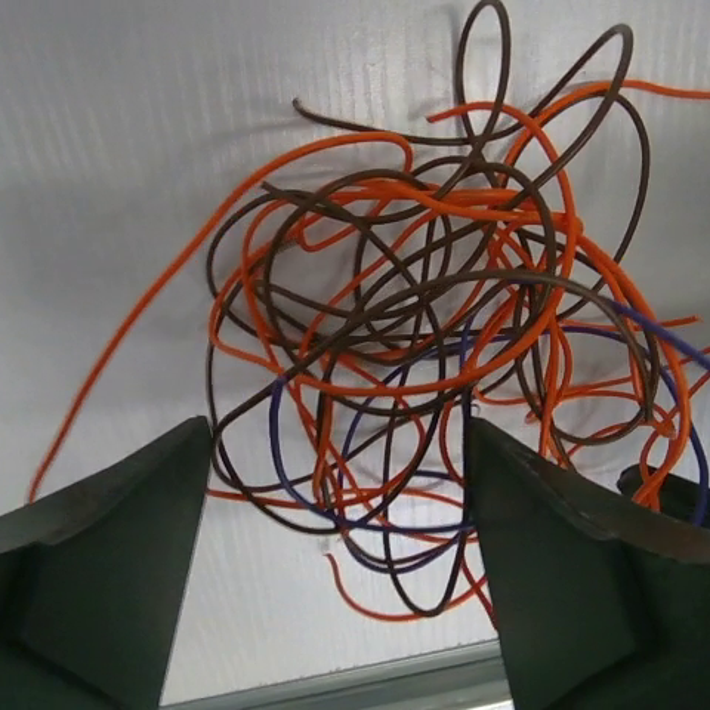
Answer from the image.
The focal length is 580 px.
The lateral shift required before the jaws line up with the metal strip is 2.4 in to the right.
